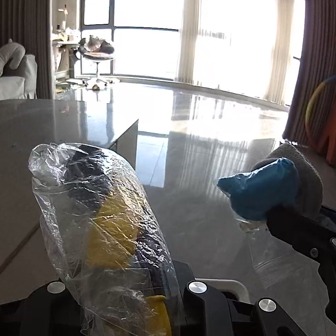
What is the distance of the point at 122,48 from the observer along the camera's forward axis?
348.3 cm

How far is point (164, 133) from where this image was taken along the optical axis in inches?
66.58

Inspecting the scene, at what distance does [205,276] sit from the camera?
0.638 metres

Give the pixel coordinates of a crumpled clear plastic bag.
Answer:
(100, 223)

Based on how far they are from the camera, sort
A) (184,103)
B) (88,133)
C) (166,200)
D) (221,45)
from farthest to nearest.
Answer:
1. (221,45)
2. (184,103)
3. (166,200)
4. (88,133)

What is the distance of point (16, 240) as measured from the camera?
194 millimetres

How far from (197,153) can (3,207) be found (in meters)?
1.282

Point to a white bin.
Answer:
(233, 289)

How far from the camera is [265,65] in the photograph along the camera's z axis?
10.595ft

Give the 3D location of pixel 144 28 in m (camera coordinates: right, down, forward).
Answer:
(-0.266, -2.272, 3.305)

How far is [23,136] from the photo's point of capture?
16.76 inches

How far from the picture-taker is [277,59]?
10.303 feet

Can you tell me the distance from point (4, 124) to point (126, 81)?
3.438 metres

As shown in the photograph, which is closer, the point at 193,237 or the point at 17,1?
the point at 193,237

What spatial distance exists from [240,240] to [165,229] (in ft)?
0.912

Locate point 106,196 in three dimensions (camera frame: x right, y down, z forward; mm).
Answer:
(-25, 12, 93)

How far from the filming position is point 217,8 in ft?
9.578

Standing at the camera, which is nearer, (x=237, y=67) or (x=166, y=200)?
(x=166, y=200)

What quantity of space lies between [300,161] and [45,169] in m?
0.141
